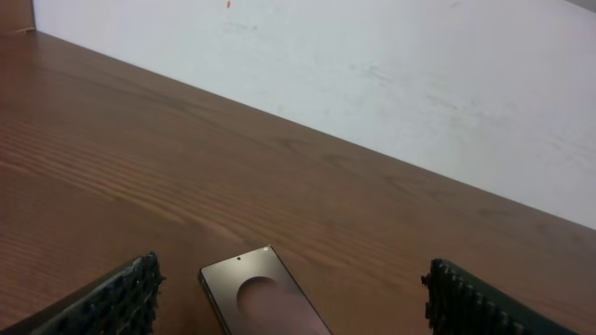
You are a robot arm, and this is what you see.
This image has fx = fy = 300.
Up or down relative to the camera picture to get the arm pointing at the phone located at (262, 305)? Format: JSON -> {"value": "down"}
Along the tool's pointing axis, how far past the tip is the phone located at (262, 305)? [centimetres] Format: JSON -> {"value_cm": 10.5}
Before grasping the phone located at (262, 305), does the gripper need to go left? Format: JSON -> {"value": true}
